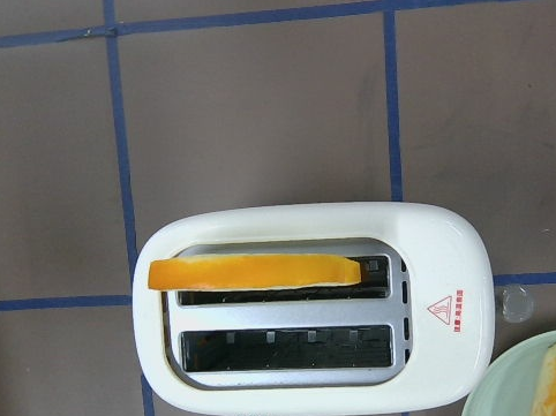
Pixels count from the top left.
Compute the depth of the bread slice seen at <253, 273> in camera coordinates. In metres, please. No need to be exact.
~0.22m
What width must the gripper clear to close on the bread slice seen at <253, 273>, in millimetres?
~14mm
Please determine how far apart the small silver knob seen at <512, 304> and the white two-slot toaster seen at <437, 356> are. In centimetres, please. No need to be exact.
~6cm
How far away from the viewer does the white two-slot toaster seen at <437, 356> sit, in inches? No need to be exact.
~12in
